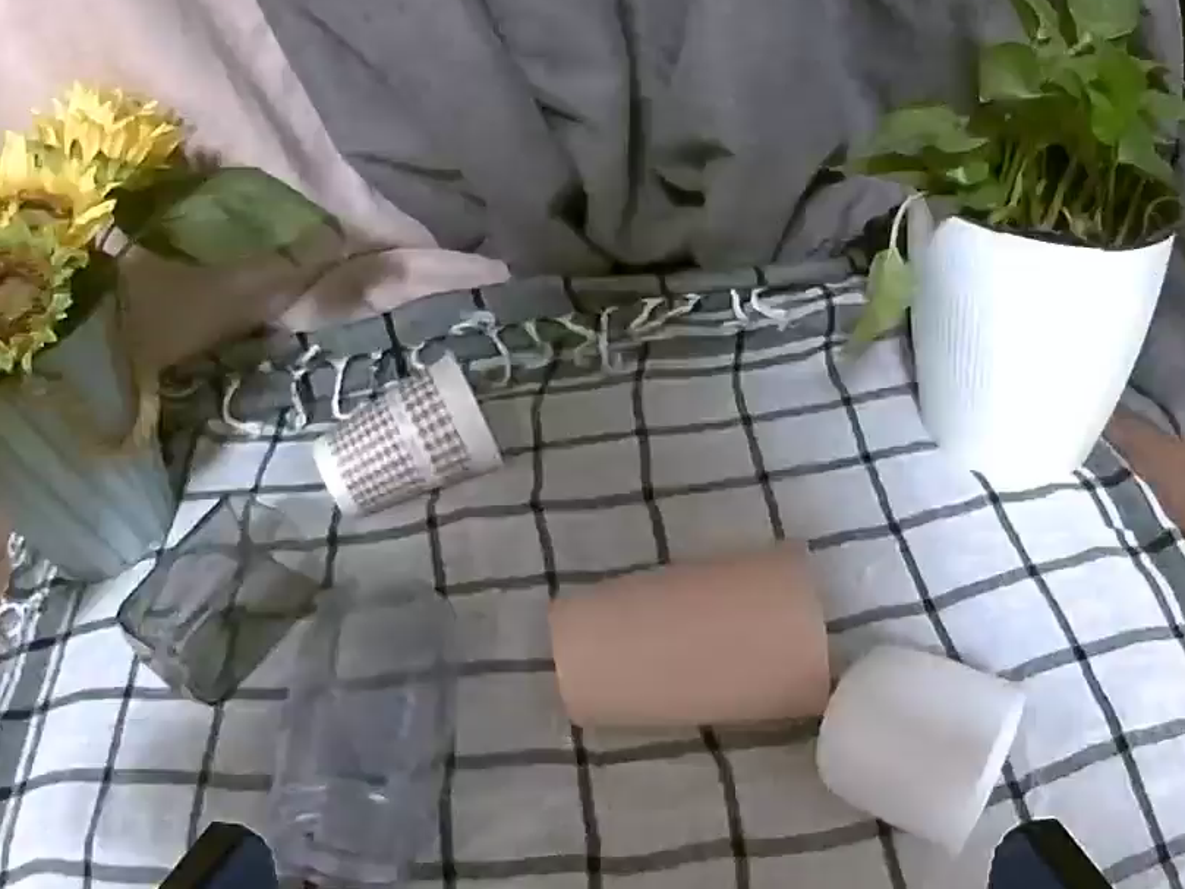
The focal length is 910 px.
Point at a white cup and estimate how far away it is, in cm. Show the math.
Pixel: (914, 728)
Endpoints: (882, 821), (947, 659)
Size in pixels = √((947 − 882)² + (821 − 659)²) = 175 px
Physical size ≈ 6.5 cm
Depth = focal length × physical size ÷ size in pixels = 910 × 6.5 ÷ 175 = 33.8 cm
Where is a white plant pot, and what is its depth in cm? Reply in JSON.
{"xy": [1029, 331], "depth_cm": 39.2}
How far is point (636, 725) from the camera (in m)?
0.370
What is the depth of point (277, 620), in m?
0.456
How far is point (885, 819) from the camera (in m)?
0.324
